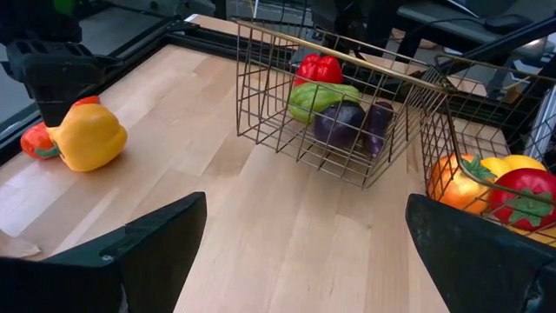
- Reading the scene right to left like a line of text, which comes first, the red bell pepper at pixel (319, 69) or the yellow pepper at pixel (89, 136)?
= the red bell pepper
- If this photo were rotated 90 degrees clockwise, would the red bell pepper at pixel (319, 69) be above or below the yellow pepper at pixel (89, 136)?
= below
